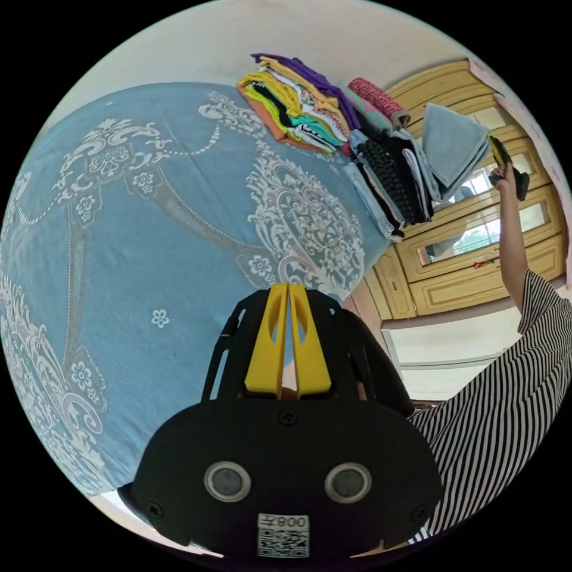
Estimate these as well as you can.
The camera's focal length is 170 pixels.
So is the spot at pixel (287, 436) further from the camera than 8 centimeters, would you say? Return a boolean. False
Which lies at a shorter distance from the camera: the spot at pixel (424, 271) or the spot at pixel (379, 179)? The closer one is the spot at pixel (379, 179).
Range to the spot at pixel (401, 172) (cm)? Close to 51.2 centimeters.
